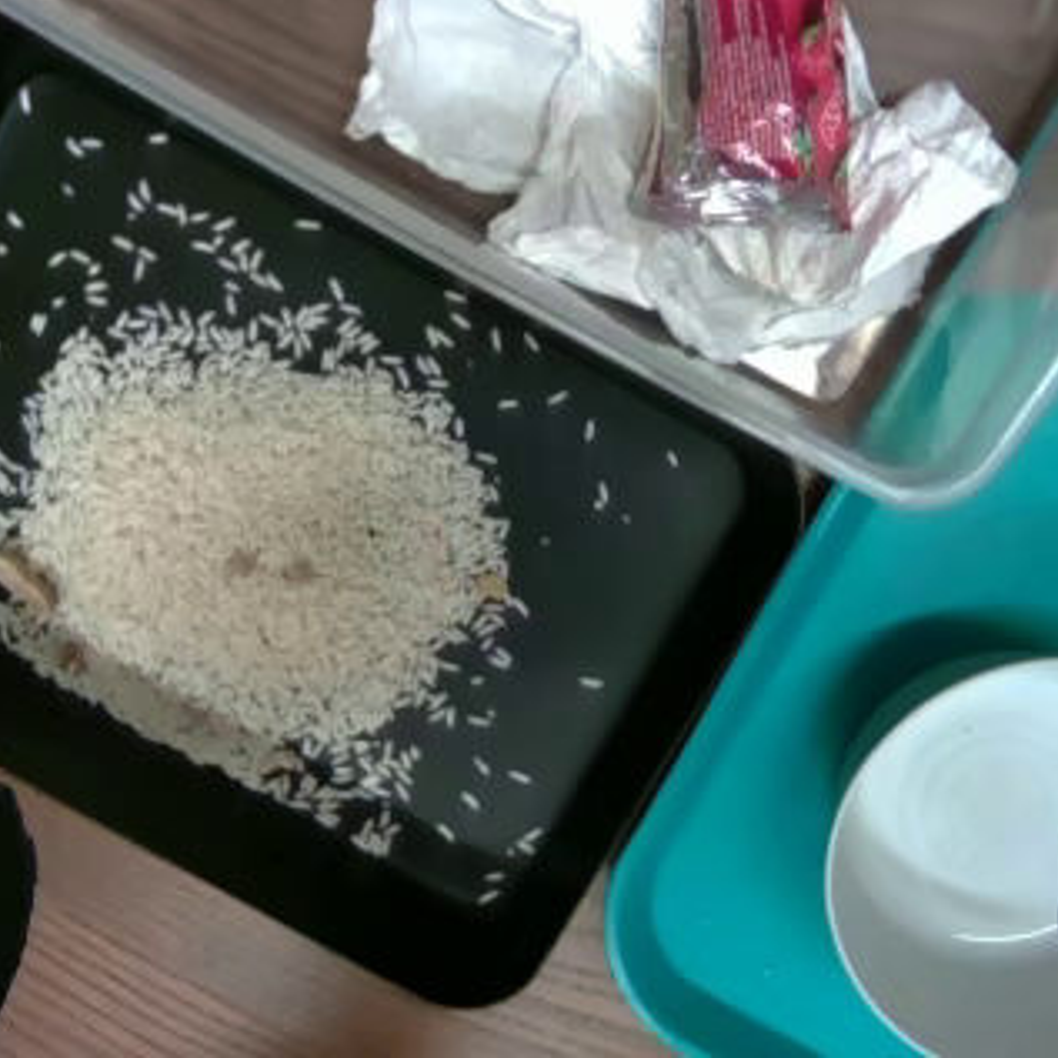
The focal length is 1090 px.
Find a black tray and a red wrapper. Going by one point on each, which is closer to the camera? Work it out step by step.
Black tray: pixel (458, 946), depth ≈ 33.1 cm
Red wrapper: pixel (745, 145), depth ≈ 25.7 cm
Compare the depths: 25.7 < 33.1
Answer: red wrapper
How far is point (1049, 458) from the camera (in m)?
0.32
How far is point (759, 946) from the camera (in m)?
0.34
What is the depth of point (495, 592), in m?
0.33
